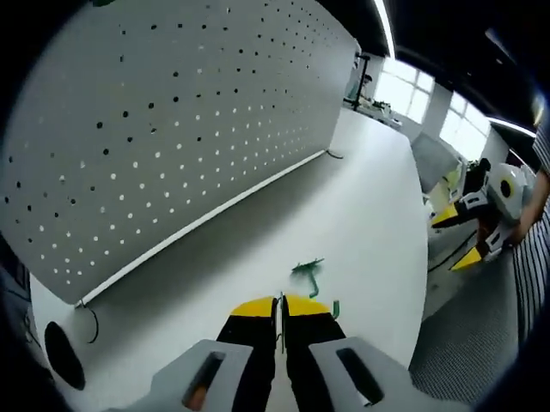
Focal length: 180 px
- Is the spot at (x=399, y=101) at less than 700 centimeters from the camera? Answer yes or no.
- yes
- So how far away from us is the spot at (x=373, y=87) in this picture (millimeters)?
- 3569 millimeters
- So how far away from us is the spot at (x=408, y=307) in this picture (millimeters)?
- 192 millimeters
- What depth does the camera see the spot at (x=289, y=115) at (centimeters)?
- 28.9 centimeters
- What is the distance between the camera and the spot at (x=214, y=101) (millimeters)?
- 166 millimeters
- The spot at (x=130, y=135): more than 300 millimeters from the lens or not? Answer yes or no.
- no
